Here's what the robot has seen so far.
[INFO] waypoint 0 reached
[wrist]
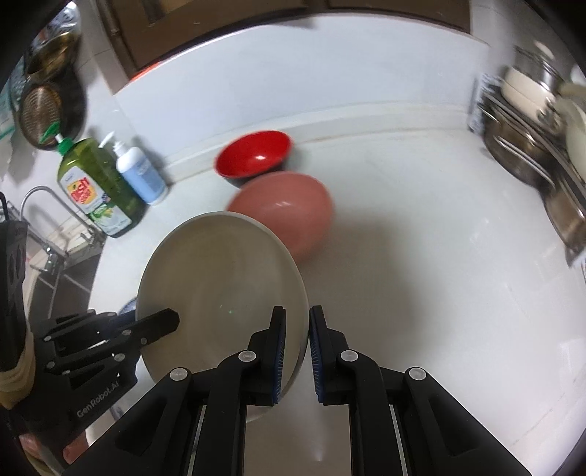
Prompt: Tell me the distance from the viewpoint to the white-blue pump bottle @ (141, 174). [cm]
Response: 32.5 centimeters, roughly.

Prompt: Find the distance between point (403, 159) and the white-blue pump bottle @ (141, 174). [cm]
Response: Straight line: 46.6 centimeters.

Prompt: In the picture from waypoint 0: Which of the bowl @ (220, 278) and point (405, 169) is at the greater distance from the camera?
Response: Point (405, 169).

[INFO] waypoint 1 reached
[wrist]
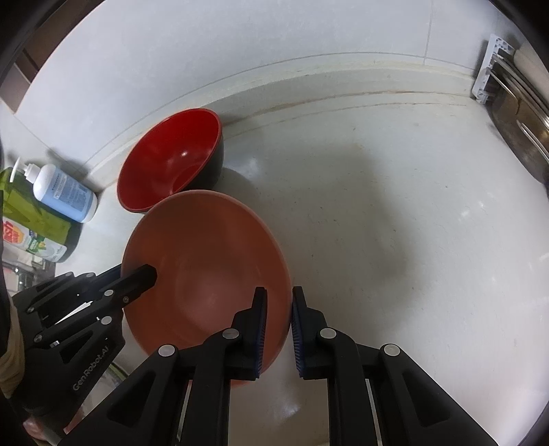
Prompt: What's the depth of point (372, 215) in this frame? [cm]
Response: 16.7 centimeters, roughly.

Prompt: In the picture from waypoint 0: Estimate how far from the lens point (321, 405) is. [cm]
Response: Estimated at 17.9 centimeters.

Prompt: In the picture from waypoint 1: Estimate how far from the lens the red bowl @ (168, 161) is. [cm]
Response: 20.4 centimeters or so.

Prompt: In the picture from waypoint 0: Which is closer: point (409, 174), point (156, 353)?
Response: It's point (156, 353).

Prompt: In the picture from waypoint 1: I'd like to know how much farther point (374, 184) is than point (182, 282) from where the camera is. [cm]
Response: Estimated 2.9 centimeters.

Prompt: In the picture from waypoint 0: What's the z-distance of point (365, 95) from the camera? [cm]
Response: Roughly 32.7 centimeters.

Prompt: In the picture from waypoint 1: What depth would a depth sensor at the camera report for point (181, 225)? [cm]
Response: 13.6 centimeters.

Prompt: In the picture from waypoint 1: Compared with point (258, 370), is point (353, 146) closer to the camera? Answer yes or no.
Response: No

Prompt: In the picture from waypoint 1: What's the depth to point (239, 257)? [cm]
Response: Around 14.1 centimeters.

